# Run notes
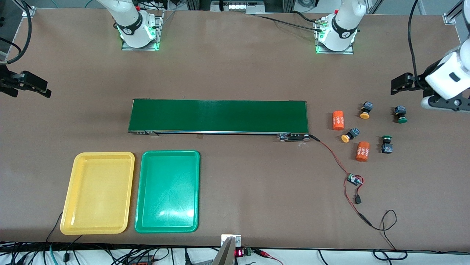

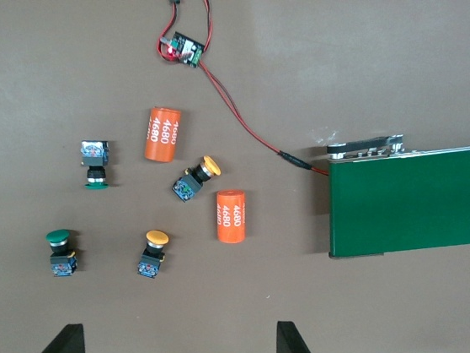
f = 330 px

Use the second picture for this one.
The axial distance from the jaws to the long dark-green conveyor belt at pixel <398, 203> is 32.4 centimetres.
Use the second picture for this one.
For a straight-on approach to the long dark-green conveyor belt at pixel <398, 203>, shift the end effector 30.0 centimetres to the right and 3.9 centimetres up.
